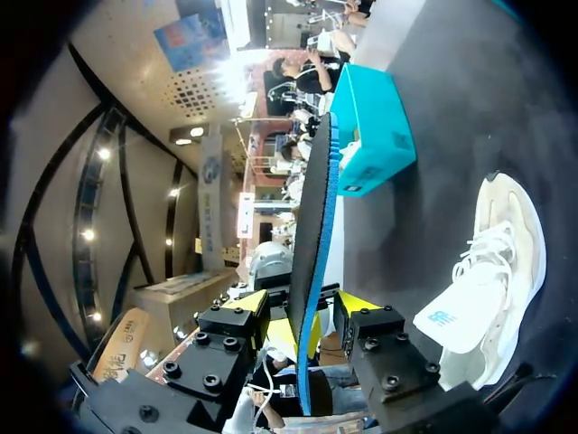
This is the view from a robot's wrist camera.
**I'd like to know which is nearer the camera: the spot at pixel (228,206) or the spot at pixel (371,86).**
the spot at pixel (371,86)

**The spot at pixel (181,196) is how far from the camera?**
approximately 22.3 ft

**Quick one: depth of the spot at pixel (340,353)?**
approximately 5.1 ft

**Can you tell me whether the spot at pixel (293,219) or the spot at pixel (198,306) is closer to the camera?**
the spot at pixel (293,219)

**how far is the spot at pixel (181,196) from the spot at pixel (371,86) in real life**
approximately 27.3 ft

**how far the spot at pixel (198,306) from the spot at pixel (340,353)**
approximately 18.7 ft

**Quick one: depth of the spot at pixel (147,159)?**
approximately 15.0 ft

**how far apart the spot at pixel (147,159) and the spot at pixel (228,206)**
approximately 12.2 ft

